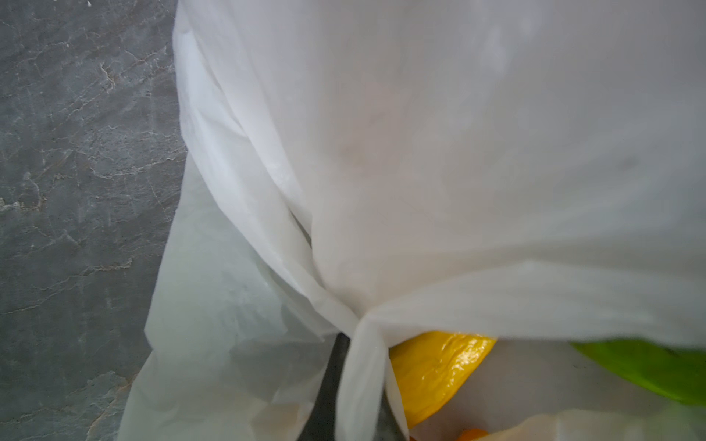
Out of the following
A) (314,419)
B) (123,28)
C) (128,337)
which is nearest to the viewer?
(314,419)

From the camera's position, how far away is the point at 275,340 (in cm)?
12.7

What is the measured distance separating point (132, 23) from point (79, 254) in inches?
6.05

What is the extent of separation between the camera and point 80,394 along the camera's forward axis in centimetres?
15.0

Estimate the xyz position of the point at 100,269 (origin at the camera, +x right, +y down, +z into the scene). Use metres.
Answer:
(-0.161, 0.035, 0.157)

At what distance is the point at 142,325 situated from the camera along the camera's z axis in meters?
0.150

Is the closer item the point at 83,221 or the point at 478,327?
the point at 478,327

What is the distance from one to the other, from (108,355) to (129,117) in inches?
5.62

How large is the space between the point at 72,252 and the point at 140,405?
4.03 inches

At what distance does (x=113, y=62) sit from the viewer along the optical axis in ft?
0.569

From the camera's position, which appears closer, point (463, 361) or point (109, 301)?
point (463, 361)

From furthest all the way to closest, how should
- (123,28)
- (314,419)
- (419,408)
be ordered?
(123,28) > (419,408) > (314,419)

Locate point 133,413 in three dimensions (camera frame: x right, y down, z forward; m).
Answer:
(-0.125, 0.108, 0.141)

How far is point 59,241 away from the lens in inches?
6.41

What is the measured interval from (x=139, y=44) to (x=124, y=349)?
0.622 feet

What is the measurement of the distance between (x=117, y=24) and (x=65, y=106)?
6.6 cm

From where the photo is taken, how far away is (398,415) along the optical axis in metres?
0.067

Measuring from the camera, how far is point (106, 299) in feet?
0.508

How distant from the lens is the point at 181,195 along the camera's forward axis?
0.156m

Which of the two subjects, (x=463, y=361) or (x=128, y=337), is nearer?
(x=463, y=361)

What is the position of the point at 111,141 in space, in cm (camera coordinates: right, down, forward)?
(-16.3, -4.4, 16.7)

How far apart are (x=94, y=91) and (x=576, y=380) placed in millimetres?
333

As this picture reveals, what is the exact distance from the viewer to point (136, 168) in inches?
6.39
